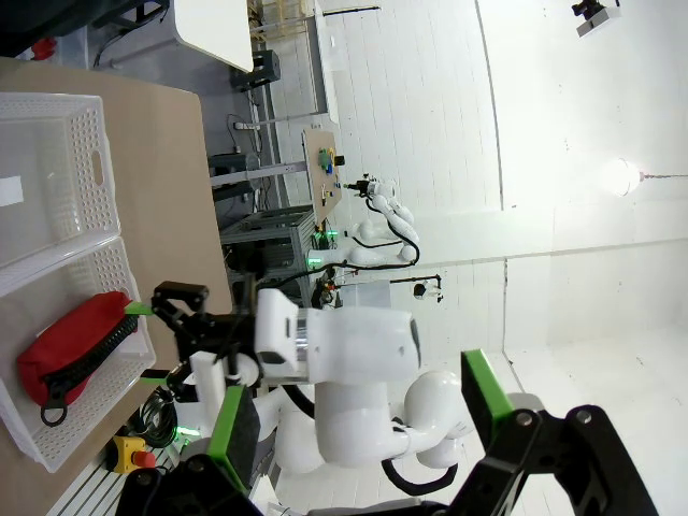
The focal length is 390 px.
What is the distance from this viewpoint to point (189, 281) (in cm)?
84.3

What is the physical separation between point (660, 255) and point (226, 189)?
4970 mm

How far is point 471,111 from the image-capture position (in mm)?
3812

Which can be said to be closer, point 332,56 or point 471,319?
point 332,56

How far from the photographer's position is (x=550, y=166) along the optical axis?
382.4 centimetres

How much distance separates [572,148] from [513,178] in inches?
31.73

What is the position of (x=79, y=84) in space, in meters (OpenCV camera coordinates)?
(-0.432, -0.292, 0.481)

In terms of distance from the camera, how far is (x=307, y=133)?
7.519 ft

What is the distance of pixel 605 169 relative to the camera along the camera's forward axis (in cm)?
368.1

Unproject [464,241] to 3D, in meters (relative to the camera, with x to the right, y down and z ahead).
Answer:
(1.356, -0.256, 4.260)

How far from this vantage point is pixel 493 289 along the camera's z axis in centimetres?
434.2

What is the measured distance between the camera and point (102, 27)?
1.46m

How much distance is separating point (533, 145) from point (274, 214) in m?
2.86

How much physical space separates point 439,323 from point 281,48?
3.74 metres

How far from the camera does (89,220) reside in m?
0.51

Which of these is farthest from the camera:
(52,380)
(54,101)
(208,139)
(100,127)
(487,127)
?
(487,127)

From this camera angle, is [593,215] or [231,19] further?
[593,215]

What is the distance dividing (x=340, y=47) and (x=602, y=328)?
4636mm

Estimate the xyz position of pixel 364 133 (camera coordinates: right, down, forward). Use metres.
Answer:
(0.220, -1.412, 4.077)

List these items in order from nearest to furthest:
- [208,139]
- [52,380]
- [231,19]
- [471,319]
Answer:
[52,380], [231,19], [208,139], [471,319]

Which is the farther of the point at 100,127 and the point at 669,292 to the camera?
the point at 669,292

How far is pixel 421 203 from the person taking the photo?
13.834ft

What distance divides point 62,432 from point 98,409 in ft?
0.22
